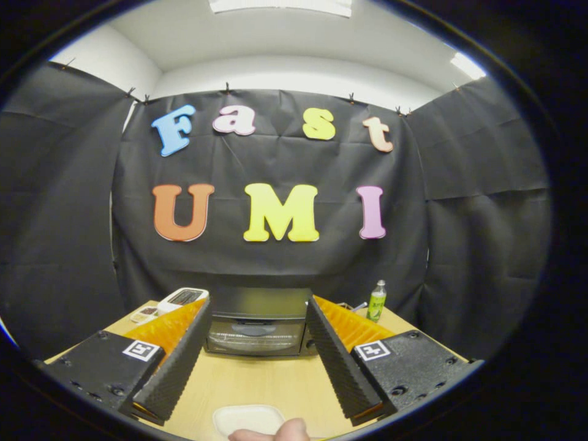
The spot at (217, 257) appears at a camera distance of 811 mm.
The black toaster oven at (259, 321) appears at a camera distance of 411 mm.
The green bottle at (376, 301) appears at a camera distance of 634 mm.
